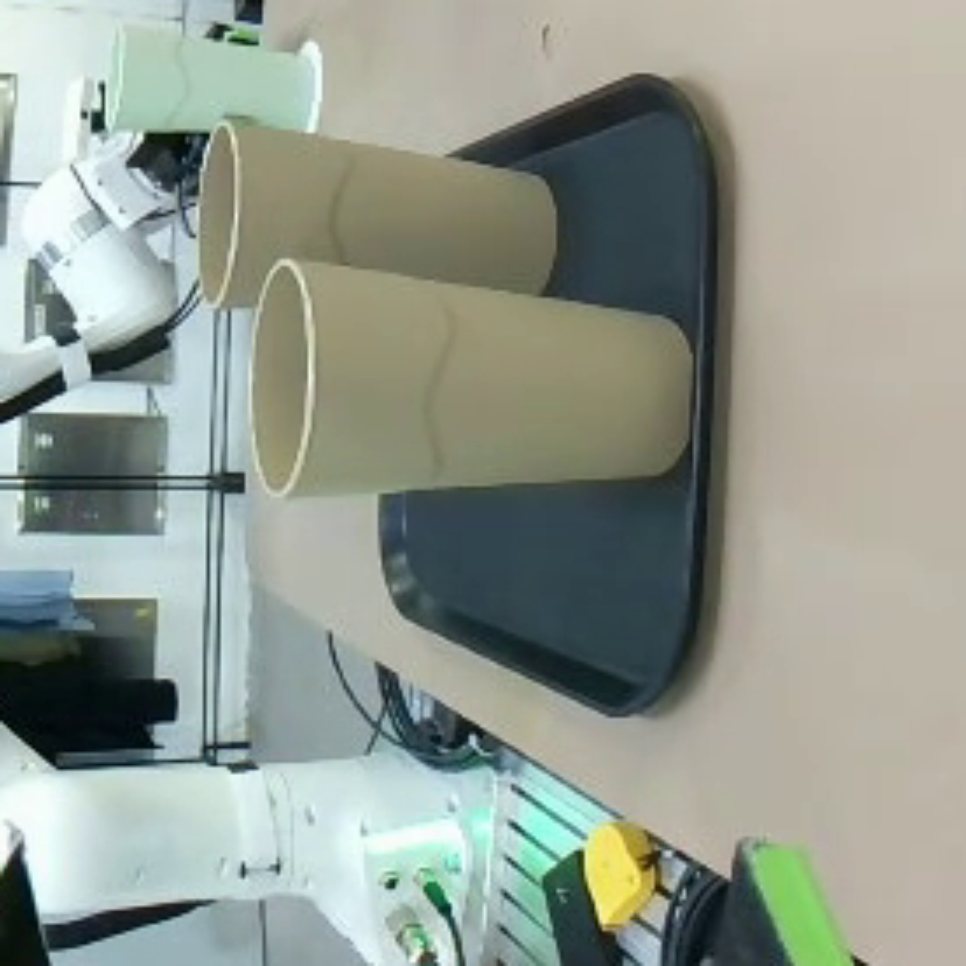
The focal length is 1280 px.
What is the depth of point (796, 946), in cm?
11.6
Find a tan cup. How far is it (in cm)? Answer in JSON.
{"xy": [285, 194], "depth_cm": 55.2}
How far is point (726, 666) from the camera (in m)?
0.46
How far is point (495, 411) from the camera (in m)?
0.45
